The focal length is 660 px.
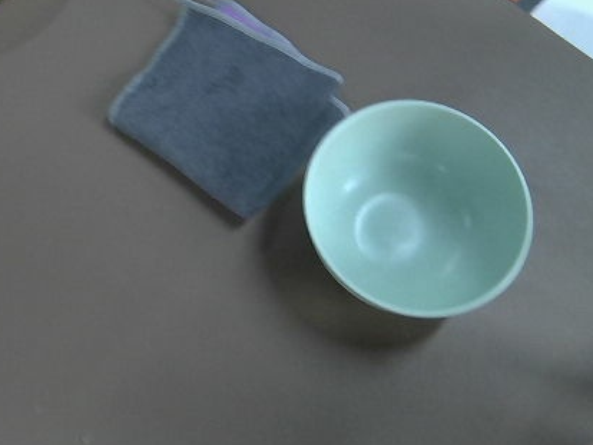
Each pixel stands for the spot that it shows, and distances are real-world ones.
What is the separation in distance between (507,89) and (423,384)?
8.79 inches

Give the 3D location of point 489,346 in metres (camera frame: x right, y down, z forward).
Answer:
(0.122, 0.080, 0.433)

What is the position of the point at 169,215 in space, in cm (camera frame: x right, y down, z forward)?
(-8.5, -0.5, 43.8)

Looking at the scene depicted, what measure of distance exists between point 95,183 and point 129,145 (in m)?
0.04

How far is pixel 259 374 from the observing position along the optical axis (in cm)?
41.1

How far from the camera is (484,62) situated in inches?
19.75

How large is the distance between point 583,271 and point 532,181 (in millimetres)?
69

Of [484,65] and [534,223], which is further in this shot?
[484,65]

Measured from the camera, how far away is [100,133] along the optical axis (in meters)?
0.45

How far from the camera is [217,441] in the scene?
39.5cm

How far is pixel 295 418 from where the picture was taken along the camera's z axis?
40.5 cm

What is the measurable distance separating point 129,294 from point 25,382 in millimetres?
84

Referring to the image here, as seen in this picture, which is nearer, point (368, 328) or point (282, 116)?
point (368, 328)

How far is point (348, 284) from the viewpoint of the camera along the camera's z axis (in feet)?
1.25

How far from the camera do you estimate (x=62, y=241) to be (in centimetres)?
42.4

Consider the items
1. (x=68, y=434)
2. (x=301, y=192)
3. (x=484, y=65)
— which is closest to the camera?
(x=68, y=434)

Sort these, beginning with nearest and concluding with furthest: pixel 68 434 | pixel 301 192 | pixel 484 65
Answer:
pixel 68 434 → pixel 301 192 → pixel 484 65

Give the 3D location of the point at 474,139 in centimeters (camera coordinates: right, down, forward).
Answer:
(10.9, -5.1, 42.3)

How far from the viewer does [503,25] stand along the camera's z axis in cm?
51.4

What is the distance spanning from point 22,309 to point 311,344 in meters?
0.19

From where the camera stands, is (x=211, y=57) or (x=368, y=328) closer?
(x=368, y=328)

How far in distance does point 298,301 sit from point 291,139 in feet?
0.36

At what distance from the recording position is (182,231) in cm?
43.6
